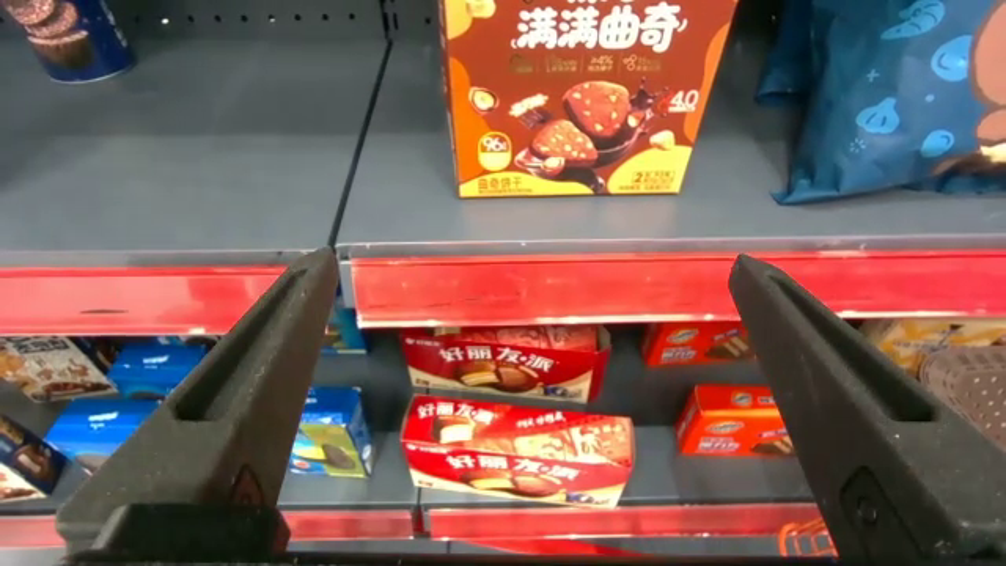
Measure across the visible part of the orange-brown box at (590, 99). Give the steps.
Real span: about 13.5 cm
Endpoints: (448, 99), (708, 99)
Apparent span = 708 - 448 = 260 px
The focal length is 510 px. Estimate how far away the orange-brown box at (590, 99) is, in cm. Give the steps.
Depth = focal length * real span / apparent span = 510 * 13.5 / 260 = 26.5 cm
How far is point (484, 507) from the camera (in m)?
0.58
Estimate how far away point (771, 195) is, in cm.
31.1
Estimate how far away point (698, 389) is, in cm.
56.8
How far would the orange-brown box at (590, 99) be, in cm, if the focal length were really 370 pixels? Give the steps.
Depth = focal length * real span / apparent span = 370 * 13.5 / 260 = 19.2 cm
